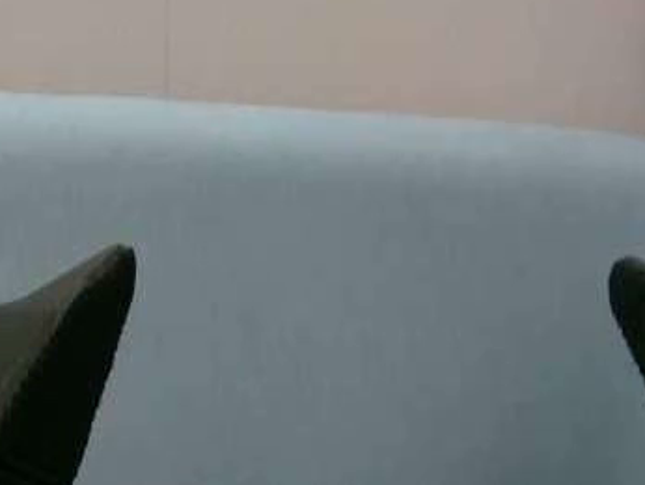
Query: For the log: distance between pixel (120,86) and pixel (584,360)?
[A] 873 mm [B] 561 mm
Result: B
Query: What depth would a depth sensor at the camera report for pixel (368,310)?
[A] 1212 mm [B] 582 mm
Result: B
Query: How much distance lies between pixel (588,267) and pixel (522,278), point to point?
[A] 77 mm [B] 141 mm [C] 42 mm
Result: A
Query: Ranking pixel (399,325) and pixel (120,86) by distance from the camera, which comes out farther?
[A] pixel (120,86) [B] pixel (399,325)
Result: A
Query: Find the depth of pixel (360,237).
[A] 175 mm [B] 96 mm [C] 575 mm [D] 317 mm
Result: C
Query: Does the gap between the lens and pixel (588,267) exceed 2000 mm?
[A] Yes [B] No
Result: B
